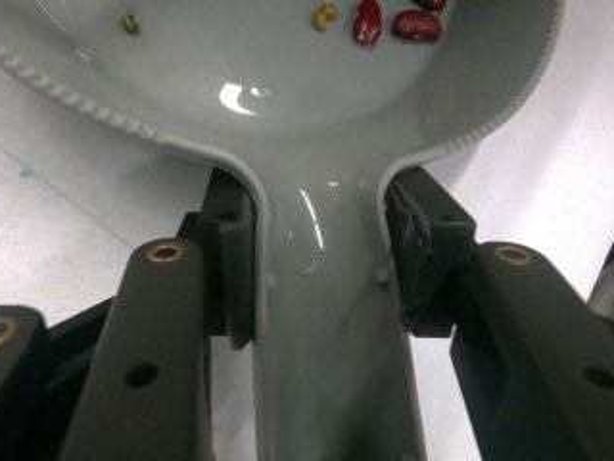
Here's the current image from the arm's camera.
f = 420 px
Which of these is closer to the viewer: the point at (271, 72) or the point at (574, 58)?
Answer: the point at (271, 72)
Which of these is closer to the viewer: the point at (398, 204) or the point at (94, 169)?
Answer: the point at (398, 204)
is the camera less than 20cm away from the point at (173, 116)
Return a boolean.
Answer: true
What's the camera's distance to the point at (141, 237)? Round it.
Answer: around 10cm
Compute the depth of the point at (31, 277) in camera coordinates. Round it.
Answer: around 9cm
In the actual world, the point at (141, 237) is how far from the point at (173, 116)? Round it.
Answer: around 3cm
